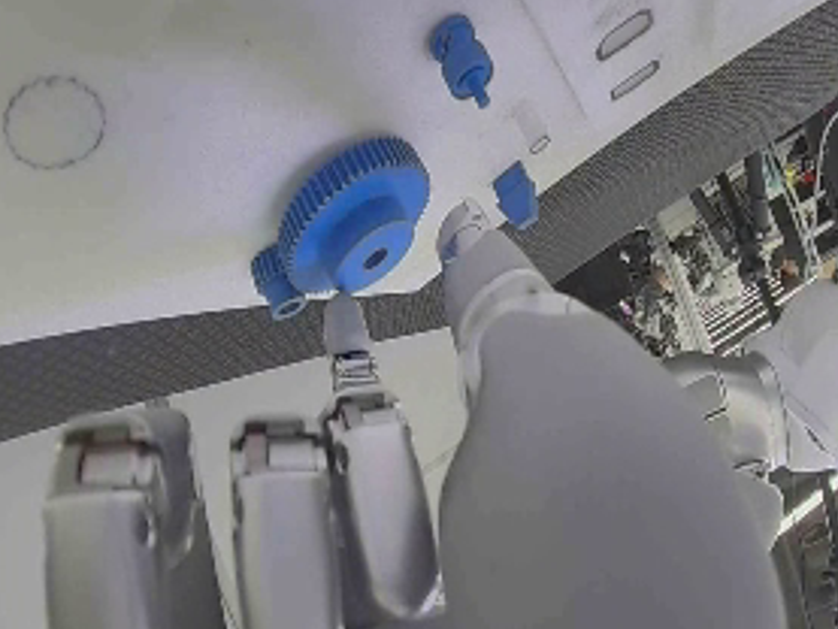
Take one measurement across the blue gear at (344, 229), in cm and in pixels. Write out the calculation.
Actual size ≈ 5.6 cm
Endpoints: (294, 280), (416, 158)
Size in the image = sqrt((416 - 294)^2 + (280 - 158)^2) = 173 px
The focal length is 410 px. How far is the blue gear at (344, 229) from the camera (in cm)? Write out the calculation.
Distance = focal length * actual size / size in the image = 410 * 5.6 / 173 = 13.3 cm
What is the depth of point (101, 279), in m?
0.10
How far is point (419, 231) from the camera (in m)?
0.21
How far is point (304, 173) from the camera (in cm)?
12.4
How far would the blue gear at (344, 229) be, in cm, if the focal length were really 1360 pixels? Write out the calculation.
Distance = focal length * actual size / size in the image = 1360 * 5.6 / 173 = 44.0 cm
